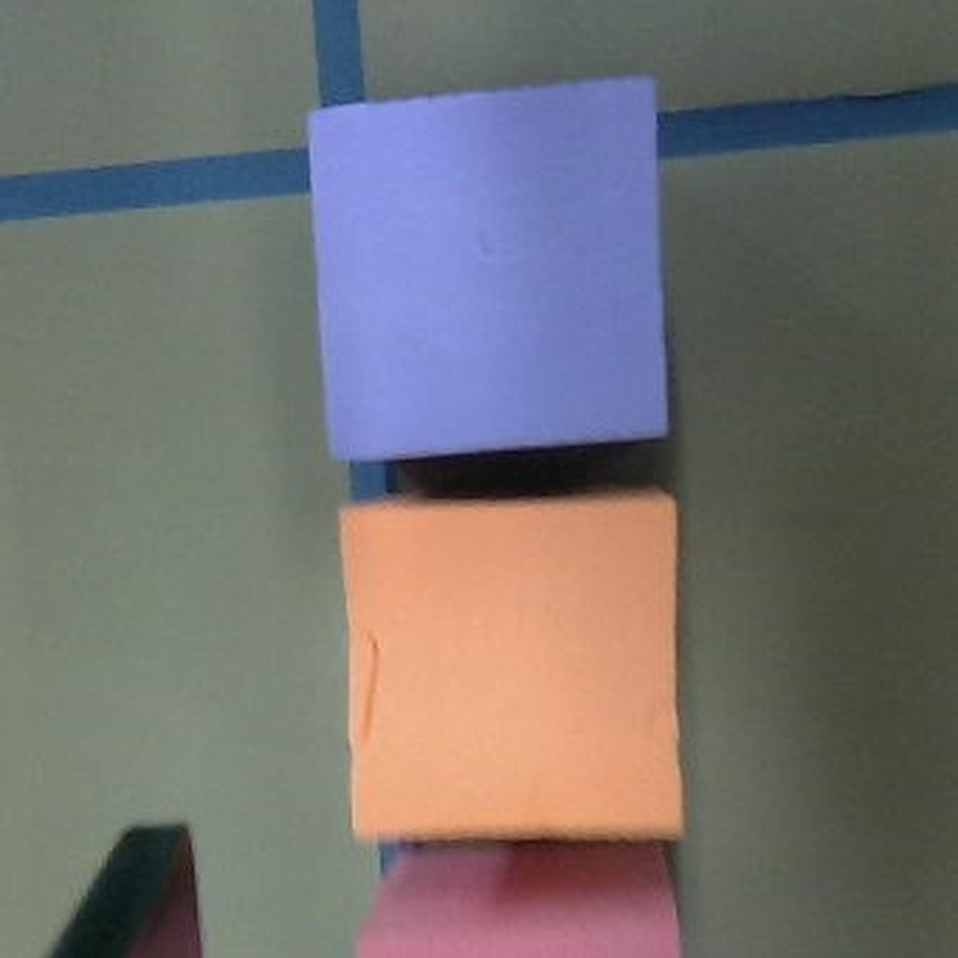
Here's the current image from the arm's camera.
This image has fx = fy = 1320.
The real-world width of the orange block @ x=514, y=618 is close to 52 mm.
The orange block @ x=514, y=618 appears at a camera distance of 211 mm.
